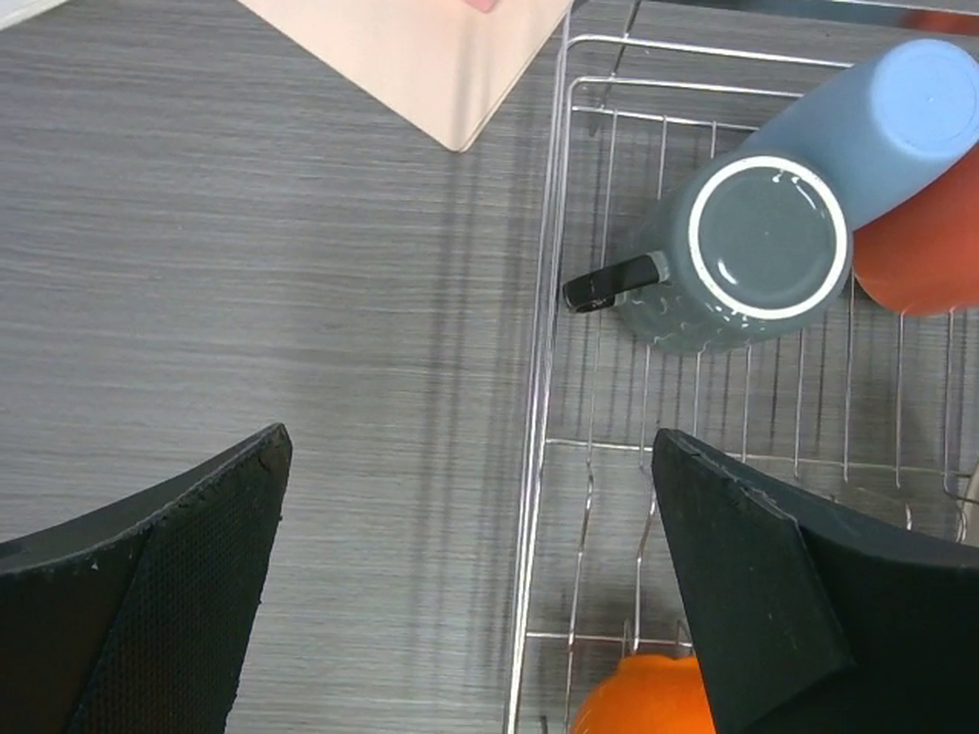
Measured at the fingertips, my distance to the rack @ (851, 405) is 31.5 cm.
